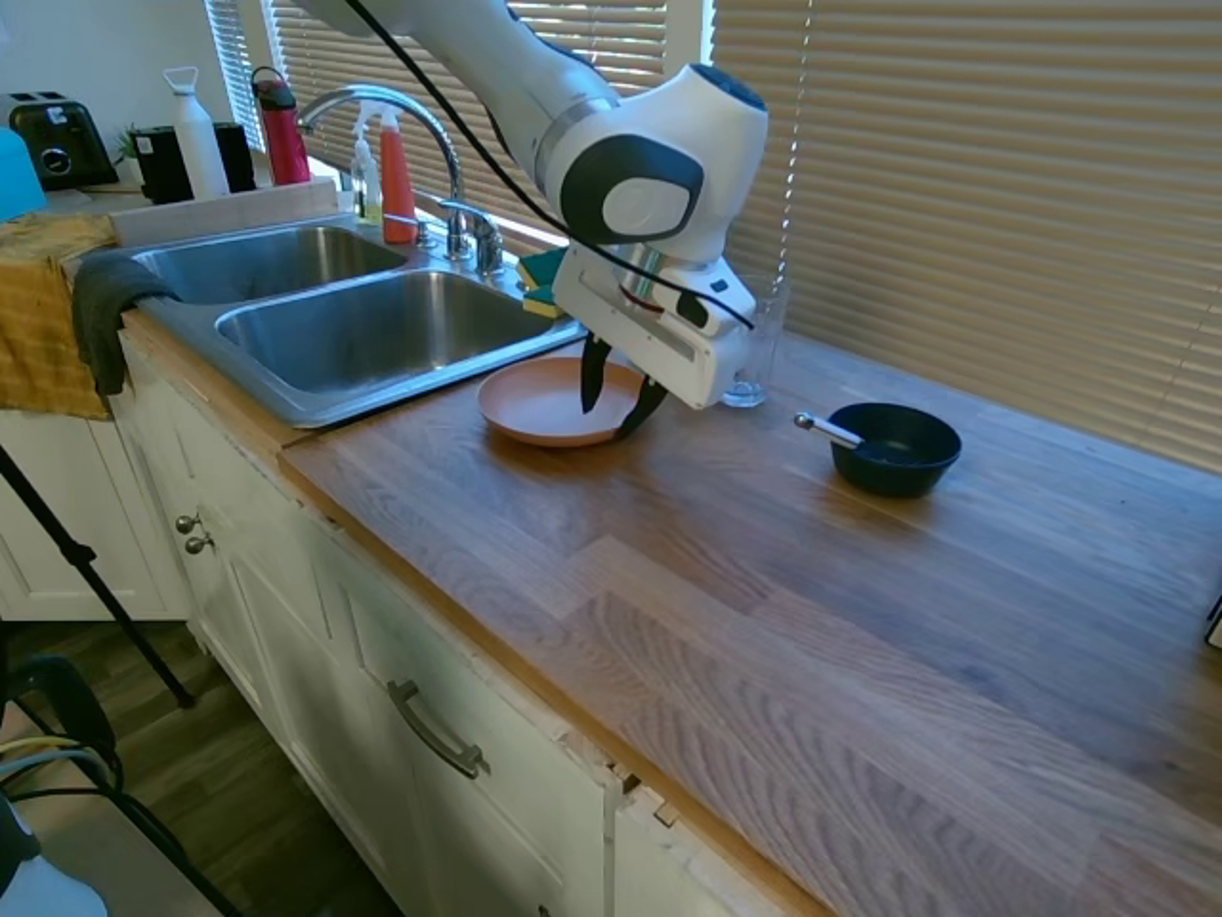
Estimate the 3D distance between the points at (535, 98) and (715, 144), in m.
0.136
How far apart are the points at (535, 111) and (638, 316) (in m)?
0.196
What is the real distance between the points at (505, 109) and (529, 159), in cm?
5.0
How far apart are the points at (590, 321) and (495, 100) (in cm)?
21.4
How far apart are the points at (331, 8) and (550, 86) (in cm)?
20.2
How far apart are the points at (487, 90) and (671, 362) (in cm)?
26.1
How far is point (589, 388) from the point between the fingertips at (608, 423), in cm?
4.2
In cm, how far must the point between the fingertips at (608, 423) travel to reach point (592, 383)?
4.8
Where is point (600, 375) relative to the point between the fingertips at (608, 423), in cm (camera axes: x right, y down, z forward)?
-0.8, -4.7, -2.2
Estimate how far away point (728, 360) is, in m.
0.638
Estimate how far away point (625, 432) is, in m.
0.750
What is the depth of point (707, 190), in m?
0.562
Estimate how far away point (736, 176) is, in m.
0.562
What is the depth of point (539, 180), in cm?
54.8
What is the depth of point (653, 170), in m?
0.511
